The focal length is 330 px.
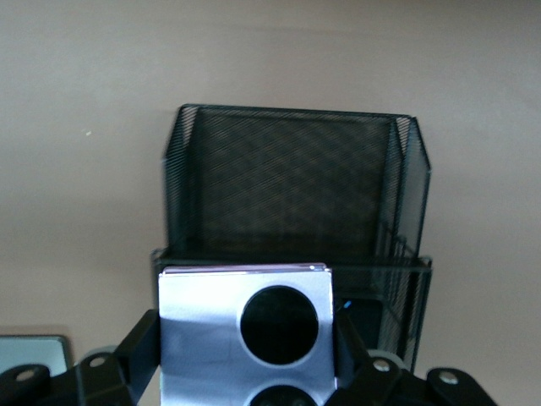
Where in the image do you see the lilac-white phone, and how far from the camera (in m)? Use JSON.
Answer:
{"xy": [246, 334], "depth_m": 0.136}

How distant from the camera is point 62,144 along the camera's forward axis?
409mm

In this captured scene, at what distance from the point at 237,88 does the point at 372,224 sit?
246 millimetres

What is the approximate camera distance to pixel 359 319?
1.019 ft

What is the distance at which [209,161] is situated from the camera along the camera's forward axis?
41.3 centimetres

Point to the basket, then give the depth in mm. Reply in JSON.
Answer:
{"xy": [287, 178], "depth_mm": 420}

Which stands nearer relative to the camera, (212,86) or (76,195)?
(212,86)

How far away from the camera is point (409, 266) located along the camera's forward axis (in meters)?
0.30

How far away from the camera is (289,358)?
0.441 ft

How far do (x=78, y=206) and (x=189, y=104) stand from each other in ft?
0.67

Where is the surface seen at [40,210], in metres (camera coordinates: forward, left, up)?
(0.430, 0.308, -0.008)

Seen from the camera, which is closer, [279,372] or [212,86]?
[279,372]

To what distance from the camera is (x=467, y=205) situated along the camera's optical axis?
0.43 meters

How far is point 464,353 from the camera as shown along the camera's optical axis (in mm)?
488

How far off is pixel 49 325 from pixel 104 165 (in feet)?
0.85

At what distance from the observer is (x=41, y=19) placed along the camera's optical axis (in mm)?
376

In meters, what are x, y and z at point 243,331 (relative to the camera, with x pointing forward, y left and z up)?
(0.136, 0.012, -0.053)

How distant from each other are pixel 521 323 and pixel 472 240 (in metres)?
0.16
